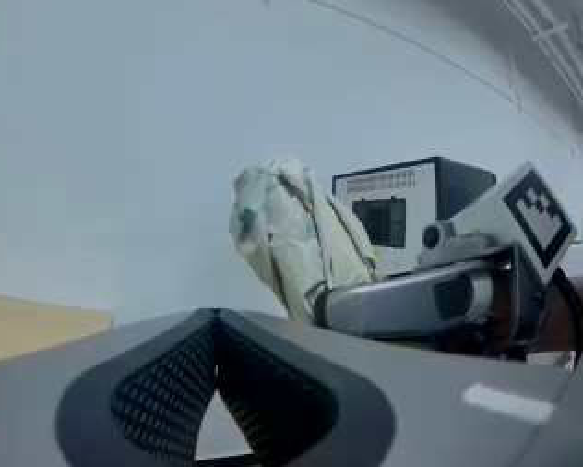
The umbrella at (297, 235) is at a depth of 17.8 cm.
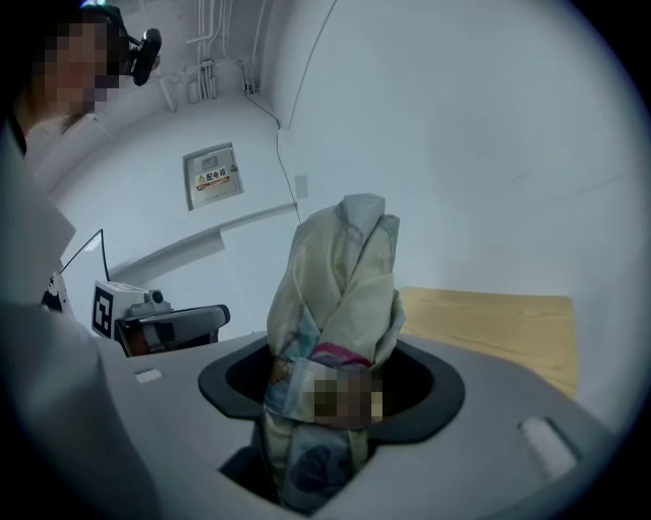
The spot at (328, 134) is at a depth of 71.9 cm.
